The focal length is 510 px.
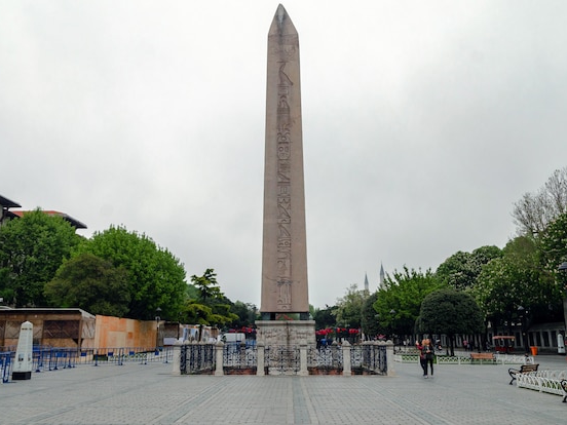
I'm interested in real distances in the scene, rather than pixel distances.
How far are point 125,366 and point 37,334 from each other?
6.25 m

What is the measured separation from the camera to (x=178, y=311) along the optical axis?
4316 centimetres

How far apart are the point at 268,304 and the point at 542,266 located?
20.8 metres

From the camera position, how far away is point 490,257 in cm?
5507

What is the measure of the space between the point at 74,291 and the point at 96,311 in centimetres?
193

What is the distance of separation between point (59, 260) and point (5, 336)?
55.9 ft

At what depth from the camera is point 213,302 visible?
2588 inches

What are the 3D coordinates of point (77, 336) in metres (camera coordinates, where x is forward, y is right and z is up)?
(26.76, -10.85, -6.52)

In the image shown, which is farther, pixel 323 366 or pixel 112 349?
pixel 112 349

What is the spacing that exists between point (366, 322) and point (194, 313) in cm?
2427

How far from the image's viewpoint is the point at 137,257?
38.5m

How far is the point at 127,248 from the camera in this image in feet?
126

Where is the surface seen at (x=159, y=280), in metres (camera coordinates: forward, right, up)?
(39.35, -9.60, -5.30)

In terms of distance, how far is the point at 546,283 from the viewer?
33.0 m

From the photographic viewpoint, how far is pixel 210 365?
2070 centimetres

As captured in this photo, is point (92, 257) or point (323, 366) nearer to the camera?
point (323, 366)

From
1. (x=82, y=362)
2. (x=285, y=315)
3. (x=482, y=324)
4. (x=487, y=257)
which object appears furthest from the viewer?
(x=487, y=257)

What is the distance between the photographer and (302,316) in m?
19.4

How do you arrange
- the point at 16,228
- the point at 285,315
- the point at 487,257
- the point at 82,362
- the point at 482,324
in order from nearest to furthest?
the point at 285,315
the point at 82,362
the point at 482,324
the point at 16,228
the point at 487,257

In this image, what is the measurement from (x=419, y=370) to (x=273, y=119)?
12.7 metres

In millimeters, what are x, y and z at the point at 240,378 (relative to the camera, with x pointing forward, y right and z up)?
(16756, -1408, -5480)

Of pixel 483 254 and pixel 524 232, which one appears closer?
pixel 524 232

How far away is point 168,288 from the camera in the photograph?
132ft
